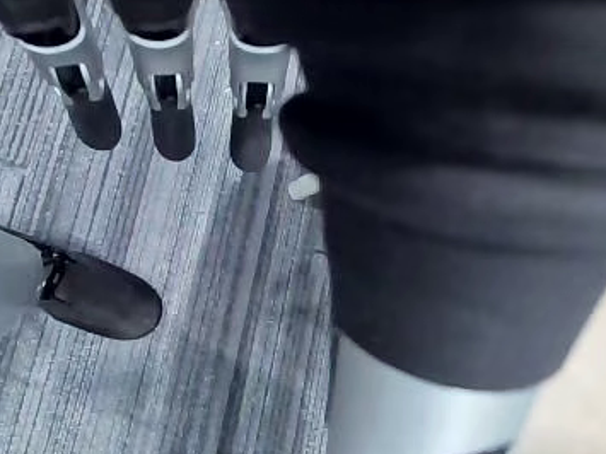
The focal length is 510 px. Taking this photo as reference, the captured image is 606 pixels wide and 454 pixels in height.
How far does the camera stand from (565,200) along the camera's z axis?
5.7 centimetres

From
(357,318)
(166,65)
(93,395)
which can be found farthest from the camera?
(93,395)

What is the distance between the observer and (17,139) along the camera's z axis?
19.54 inches

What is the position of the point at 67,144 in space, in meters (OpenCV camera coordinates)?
(-0.243, -0.085, 0.513)

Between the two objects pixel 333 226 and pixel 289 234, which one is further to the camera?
pixel 289 234

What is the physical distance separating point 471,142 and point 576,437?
5.39 inches

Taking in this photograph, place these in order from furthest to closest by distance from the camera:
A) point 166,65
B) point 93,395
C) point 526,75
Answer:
point 93,395, point 166,65, point 526,75

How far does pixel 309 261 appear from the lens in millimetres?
585

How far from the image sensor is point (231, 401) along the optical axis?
53.6 centimetres

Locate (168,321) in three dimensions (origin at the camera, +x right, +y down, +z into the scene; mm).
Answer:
(-143, 100, 525)

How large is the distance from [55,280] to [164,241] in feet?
0.391

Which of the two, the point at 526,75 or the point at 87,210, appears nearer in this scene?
the point at 526,75

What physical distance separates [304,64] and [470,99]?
0.069ft

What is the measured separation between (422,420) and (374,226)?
0.030 meters

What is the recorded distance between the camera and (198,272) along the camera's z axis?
54.2 centimetres

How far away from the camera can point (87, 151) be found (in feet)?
1.701

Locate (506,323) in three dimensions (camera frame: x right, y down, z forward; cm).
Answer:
(2.4, 1.2, 6.5)

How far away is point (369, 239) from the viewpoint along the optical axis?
65mm

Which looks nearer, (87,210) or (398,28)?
(398,28)

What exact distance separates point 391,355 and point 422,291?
1.2cm

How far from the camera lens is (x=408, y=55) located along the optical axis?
0.053 m

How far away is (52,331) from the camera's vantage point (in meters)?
0.486

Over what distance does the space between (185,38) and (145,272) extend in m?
0.434
